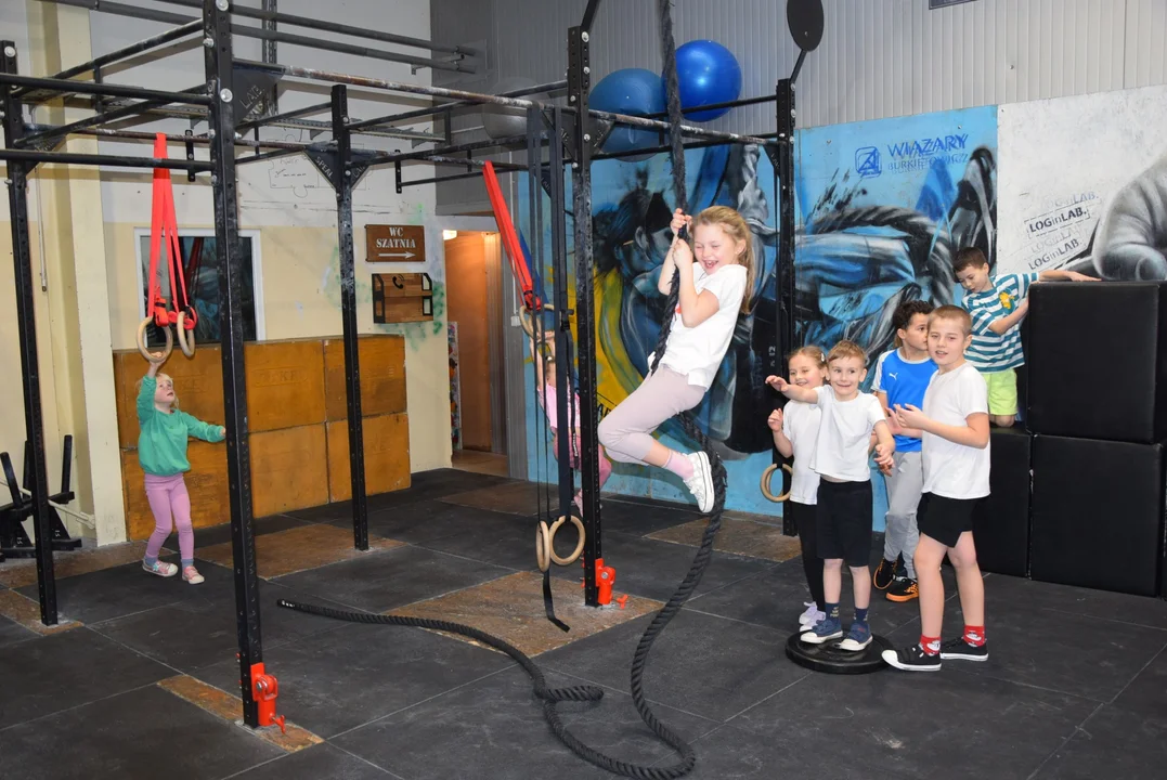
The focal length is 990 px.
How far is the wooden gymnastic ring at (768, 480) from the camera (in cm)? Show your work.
Edges: (775, 463), (775, 503)
Real size ≈ 19.7 cm
Apparent size = 503 - 463 = 40 px
Depth = focal length × real size / apparent size = 990 × 19.7 / 40 = 487.6 cm
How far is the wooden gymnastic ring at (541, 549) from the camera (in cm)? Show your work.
Edges: (542, 521), (542, 571)
Real size ≈ 21.7 cm
Apparent size = 571 - 521 = 50 px
Depth = focal length × real size / apparent size = 990 × 21.7 / 50 = 429.7 cm
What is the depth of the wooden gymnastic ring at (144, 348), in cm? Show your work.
Edges: (151, 318), (151, 364)
Real size ≈ 23.3 cm
Apparent size = 364 - 318 = 46 px
Depth = focal length × real size / apparent size = 990 × 23.3 / 46 = 501.5 cm
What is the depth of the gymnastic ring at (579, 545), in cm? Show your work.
Edges: (565, 515), (565, 565)
Real size ≈ 22.1 cm
Apparent size = 565 - 515 = 50 px
Depth = focal length × real size / apparent size = 990 × 22.1 / 50 = 437.6 cm
